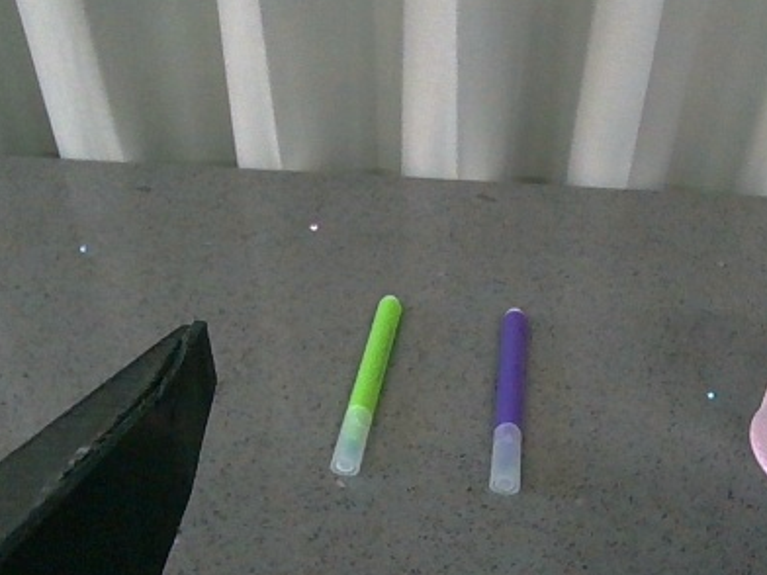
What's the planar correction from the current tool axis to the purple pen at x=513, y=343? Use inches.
The gripper should go 1.3 in right and 10.2 in down.
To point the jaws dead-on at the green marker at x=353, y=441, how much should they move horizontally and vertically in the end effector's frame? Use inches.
You'd move 2.4 in left and 10.1 in down.
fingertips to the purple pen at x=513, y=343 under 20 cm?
no
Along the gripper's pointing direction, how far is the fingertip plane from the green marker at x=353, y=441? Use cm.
That'd be 22.0 cm.
